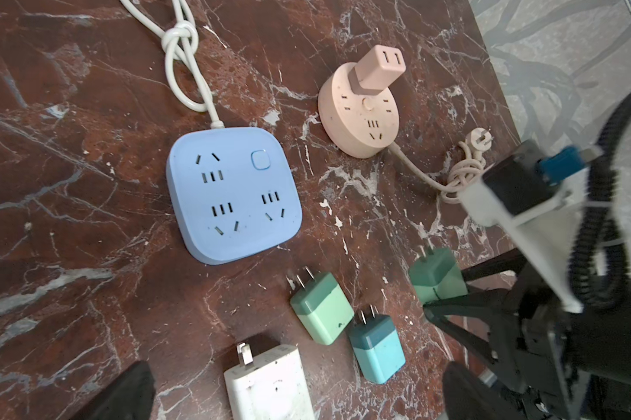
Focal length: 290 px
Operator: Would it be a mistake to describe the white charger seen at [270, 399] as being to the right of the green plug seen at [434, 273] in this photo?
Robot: yes
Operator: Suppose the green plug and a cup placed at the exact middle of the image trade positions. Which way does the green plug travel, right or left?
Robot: left
